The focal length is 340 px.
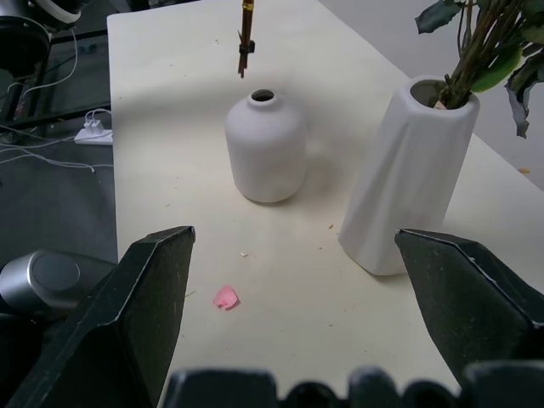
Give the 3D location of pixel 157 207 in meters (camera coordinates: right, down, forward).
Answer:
(-0.106, 0.005, 0.325)

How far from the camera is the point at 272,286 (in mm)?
269

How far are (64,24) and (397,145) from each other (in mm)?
357

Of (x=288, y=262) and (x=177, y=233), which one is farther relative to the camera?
(x=288, y=262)

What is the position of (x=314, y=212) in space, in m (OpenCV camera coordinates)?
(0.044, 0.008, 0.317)

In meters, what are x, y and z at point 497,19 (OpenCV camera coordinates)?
(0.104, -0.083, 0.150)

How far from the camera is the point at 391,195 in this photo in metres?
0.212

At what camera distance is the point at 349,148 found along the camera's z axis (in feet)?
1.208

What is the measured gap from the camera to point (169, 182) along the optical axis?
347 mm

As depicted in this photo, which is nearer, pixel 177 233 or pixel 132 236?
pixel 177 233

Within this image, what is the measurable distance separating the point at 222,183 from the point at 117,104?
21.3 cm

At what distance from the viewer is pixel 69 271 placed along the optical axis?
404 millimetres

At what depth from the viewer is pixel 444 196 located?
21.0cm

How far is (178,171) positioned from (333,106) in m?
0.207

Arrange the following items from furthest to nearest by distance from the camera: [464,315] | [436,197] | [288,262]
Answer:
[288,262] > [436,197] > [464,315]

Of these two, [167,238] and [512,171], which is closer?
[167,238]

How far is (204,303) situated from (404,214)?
161 mm

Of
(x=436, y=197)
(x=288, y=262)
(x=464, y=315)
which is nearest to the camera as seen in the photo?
(x=464, y=315)

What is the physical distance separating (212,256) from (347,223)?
116 millimetres

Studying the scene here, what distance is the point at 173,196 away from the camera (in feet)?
1.096

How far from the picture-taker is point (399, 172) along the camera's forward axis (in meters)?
0.200

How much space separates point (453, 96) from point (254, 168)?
0.513 ft

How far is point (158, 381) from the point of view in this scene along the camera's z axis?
0.231 ft
